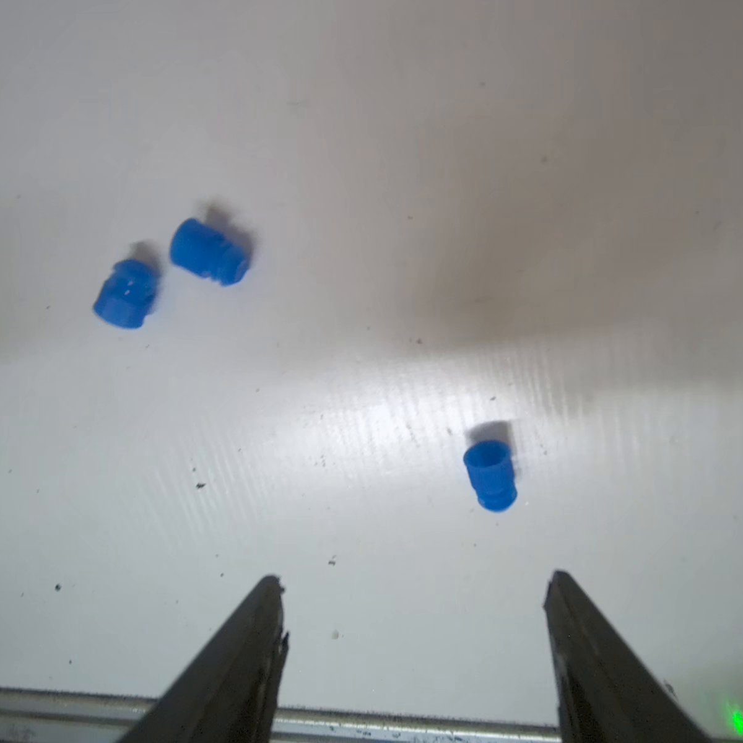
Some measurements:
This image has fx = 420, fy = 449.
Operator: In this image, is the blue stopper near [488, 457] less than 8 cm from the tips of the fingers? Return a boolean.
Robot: True
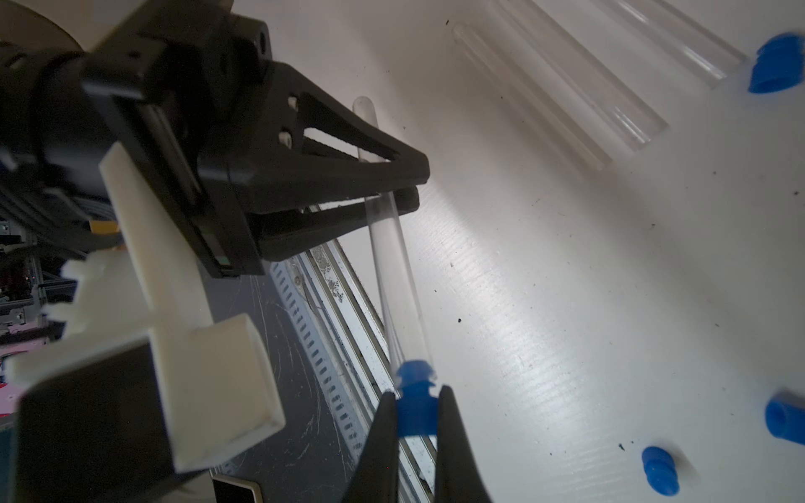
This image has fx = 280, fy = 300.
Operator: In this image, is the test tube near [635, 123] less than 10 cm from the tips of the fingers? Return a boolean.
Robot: False
